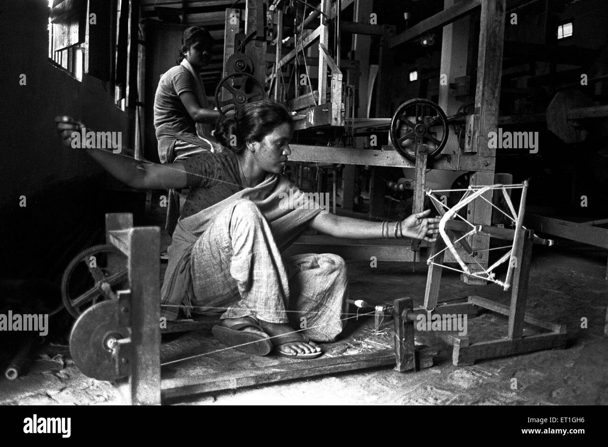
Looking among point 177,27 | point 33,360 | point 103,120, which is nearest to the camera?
point 33,360

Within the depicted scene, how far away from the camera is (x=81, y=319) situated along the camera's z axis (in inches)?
60.4

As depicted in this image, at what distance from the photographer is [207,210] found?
92.8 inches

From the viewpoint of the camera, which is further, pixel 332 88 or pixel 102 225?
pixel 102 225

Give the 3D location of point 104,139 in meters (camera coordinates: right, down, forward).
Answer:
(-0.75, -0.32, 2.01)

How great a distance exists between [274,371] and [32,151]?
2009 mm

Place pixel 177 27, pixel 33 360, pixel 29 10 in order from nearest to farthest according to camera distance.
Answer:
pixel 33 360 < pixel 29 10 < pixel 177 27

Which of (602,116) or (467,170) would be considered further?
(602,116)

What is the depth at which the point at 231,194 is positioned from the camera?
241 cm

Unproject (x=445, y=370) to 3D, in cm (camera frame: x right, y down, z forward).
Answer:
(58, 60, 217)

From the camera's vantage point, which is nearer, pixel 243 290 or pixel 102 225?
pixel 243 290

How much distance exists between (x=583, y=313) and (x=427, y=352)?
1493 millimetres

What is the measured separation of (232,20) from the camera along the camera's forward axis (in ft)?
15.8

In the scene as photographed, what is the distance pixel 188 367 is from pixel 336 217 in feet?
3.03

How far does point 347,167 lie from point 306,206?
507cm

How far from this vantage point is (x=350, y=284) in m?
3.68

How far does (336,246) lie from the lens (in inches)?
144

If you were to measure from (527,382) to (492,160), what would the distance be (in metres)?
1.88

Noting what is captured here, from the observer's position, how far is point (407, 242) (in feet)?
13.9

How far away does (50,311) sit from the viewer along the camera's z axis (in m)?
2.51

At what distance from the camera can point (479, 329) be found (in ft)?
9.02

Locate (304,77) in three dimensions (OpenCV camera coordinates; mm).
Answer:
(3, -1784, 6520)

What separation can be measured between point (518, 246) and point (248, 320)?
1177mm
